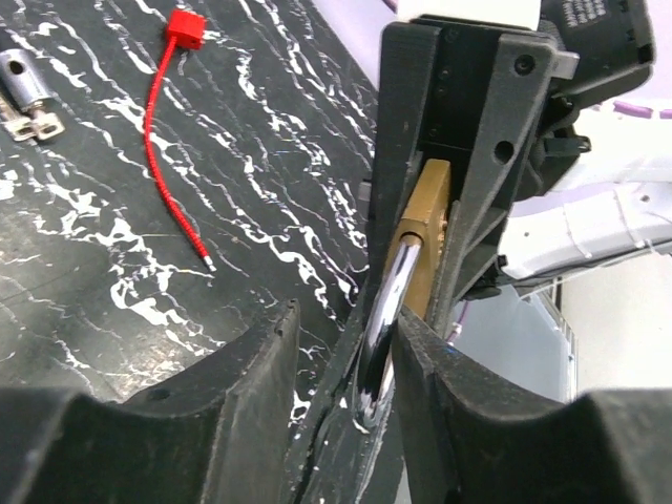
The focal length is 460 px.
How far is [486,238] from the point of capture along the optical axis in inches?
8.48

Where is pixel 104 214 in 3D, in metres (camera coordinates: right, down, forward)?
(-0.186, -0.030, 0.370)

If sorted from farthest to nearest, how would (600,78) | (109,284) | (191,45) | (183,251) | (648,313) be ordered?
(648,313), (191,45), (183,251), (109,284), (600,78)

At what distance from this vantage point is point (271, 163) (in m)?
0.521

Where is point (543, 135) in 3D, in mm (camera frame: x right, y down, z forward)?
(134, -75, 289)

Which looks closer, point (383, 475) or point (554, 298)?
point (383, 475)

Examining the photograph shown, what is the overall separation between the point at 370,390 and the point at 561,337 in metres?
1.009

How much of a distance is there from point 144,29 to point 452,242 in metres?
0.422

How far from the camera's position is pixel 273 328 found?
0.381 ft

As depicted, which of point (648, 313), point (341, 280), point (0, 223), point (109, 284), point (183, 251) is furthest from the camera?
point (648, 313)

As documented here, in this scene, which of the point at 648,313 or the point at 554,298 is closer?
the point at 648,313

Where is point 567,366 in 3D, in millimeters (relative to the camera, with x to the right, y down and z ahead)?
(506, 251, 968)

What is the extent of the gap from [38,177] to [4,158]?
0.024 meters

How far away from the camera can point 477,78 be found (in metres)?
0.187

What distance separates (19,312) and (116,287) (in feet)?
0.216

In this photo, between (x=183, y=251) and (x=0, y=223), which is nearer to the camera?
(x=0, y=223)

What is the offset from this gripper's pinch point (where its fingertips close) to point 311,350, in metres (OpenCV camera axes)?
(-0.028, 0.084, 0.329)

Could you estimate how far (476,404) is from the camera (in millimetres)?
67

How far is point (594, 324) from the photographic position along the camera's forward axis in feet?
8.829

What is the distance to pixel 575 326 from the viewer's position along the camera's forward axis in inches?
109.31

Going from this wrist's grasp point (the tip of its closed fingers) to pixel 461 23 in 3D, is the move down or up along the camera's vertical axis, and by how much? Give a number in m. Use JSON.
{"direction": "up", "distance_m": 0.110}

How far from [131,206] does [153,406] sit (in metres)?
0.355

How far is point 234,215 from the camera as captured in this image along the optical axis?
0.461 m

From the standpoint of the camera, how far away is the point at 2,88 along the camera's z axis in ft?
1.130

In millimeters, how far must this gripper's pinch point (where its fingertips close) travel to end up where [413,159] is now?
76

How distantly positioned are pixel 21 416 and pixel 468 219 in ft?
0.532

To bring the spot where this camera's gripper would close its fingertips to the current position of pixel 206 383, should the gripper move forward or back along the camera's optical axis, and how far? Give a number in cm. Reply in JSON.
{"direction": "back", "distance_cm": 6.8}
